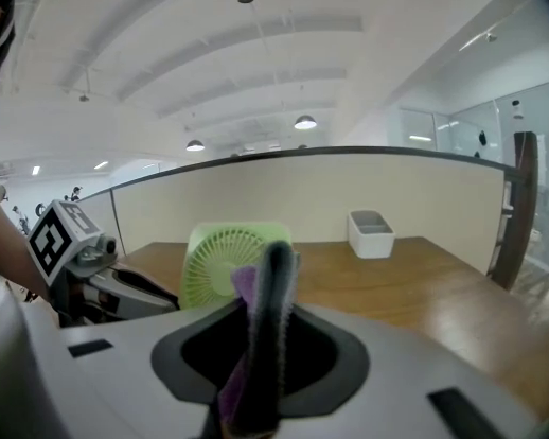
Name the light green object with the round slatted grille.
A fan
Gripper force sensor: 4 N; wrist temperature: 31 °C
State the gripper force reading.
4 N
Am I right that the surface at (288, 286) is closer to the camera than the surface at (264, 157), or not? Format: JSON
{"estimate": true}
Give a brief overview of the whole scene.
A gripper holds a purple and grey cloth in front of a wooden desk with a low cream partition behind it. Various items are around the desk, and another device with a black-and-white square marker is on the left. The background is a bright indoor space with a white ceiling and hanging lamps.
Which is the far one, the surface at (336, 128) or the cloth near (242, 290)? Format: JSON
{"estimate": "surface at (336, 128)"}
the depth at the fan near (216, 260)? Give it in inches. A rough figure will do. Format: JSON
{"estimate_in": 7}
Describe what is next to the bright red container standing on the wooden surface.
The container on the wooden surface is white, not red.
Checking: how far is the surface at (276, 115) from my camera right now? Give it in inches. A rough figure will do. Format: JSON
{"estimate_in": 167}
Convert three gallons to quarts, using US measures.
Three US gallons equal 12 quarts.
